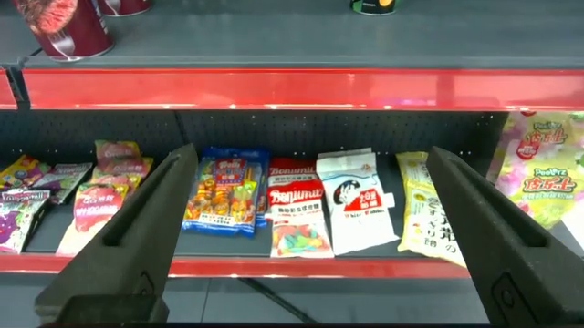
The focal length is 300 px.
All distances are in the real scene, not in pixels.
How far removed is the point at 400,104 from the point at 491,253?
0.238 metres

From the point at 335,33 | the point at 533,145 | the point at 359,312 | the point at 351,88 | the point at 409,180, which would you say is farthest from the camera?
the point at 359,312

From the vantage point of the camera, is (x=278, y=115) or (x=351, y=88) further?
(x=278, y=115)

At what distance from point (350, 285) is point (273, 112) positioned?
59.6 centimetres

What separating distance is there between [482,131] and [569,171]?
0.208 meters

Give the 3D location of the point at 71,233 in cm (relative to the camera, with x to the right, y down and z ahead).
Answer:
(-46.7, 13.3, 62.8)

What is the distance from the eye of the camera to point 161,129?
733mm

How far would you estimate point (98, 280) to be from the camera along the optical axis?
6.7cm

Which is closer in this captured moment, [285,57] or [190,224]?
[285,57]

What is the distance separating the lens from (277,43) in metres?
0.329

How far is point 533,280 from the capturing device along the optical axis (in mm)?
71

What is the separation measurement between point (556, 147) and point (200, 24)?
2.070 ft

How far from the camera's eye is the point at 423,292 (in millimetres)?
915

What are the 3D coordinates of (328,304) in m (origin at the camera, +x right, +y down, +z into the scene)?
(0.110, 0.403, 0.896)

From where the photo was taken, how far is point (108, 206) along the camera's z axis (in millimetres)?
641

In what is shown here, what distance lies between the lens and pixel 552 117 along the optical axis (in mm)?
627

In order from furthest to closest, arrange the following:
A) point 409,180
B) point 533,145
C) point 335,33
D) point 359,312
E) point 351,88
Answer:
point 359,312 → point 409,180 → point 533,145 → point 335,33 → point 351,88

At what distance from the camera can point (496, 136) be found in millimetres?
722

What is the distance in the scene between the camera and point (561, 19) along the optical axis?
0.365 meters

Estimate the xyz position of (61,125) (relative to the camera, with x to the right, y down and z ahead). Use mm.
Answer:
(-571, -113, 733)

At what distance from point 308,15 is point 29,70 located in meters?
0.320

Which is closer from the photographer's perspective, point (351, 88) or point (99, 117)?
point (351, 88)

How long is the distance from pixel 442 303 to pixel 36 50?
1070mm
